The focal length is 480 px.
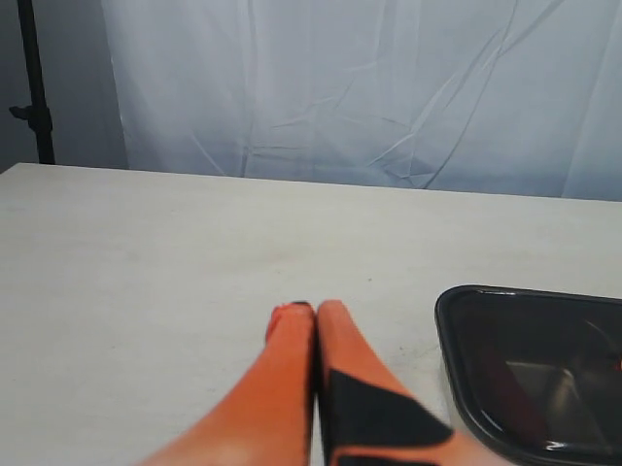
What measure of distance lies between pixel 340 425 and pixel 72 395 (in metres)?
0.338

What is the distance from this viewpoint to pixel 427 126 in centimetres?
70.1

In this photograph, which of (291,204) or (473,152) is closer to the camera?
(291,204)

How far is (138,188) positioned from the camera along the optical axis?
0.640 metres

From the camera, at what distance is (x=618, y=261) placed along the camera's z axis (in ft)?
1.806

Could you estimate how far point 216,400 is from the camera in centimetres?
34.5

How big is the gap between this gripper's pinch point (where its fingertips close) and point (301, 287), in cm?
35.1

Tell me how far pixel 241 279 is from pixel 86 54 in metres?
0.436

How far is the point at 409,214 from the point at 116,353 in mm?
391

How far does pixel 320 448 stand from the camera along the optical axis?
317mm

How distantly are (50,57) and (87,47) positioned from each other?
0.200ft

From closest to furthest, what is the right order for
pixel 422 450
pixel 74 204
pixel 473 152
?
pixel 422 450
pixel 74 204
pixel 473 152

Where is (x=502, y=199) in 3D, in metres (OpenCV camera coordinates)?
(0.276, -0.017, 0.686)

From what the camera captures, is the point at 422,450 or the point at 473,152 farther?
the point at 473,152

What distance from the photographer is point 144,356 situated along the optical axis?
1.238 feet

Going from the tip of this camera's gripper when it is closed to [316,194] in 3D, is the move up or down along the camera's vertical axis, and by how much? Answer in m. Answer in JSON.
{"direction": "up", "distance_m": 0.055}

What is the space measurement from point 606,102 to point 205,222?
56.8cm

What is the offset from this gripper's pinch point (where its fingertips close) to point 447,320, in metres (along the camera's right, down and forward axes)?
(0.097, 0.046, 0.221)

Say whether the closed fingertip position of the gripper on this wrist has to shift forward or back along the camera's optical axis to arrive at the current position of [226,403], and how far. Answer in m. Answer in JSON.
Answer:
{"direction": "back", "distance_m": 0.046}

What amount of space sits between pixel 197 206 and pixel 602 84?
56.6 cm

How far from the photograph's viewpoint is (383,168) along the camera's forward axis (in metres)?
0.737

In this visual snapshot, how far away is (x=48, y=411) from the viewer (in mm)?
329

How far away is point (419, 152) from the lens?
28.39 inches

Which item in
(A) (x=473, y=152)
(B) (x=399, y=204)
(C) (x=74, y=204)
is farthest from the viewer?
(A) (x=473, y=152)

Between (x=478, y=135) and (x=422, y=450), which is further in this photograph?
(x=478, y=135)

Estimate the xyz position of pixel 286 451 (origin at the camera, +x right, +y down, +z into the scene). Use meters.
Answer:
(-0.003, 0.030, 0.060)

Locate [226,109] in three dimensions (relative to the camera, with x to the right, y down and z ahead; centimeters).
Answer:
(-12.2, -15.1, 70.9)
